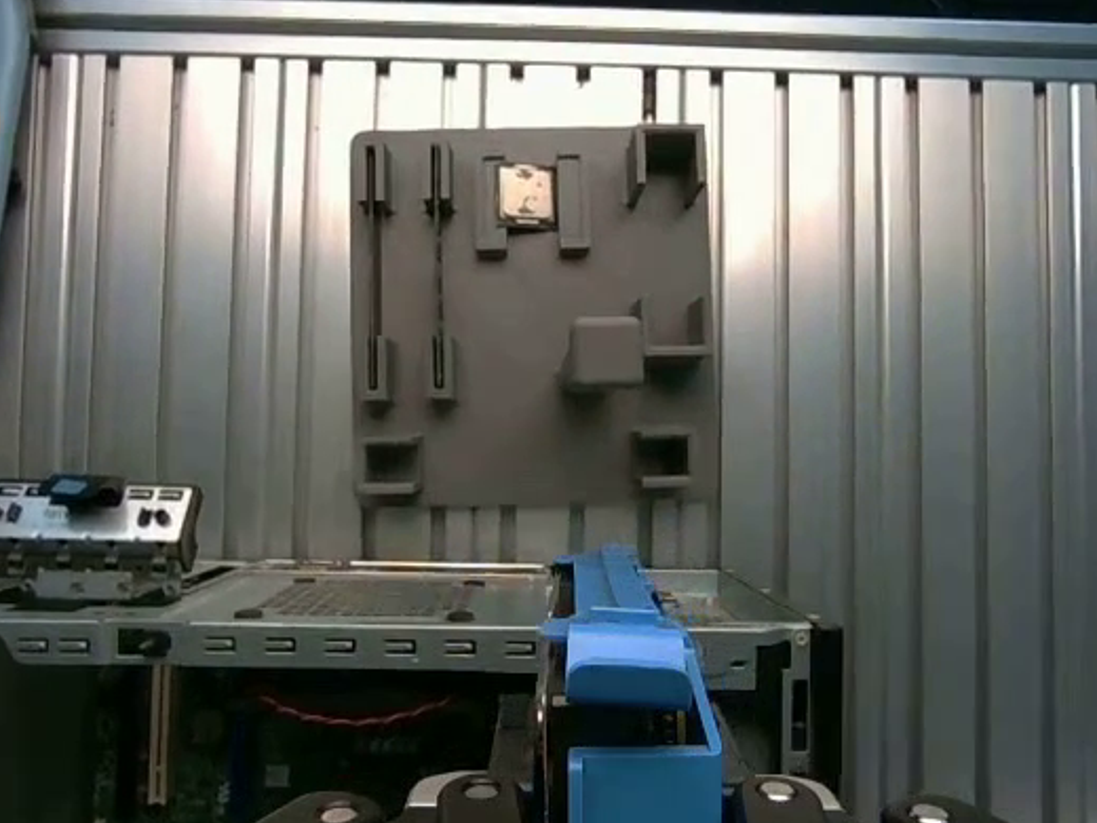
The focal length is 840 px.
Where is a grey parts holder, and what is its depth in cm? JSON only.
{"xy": [536, 351], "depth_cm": 48.0}
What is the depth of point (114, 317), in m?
0.483
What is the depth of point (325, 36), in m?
0.495
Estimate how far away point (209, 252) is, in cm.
48.7
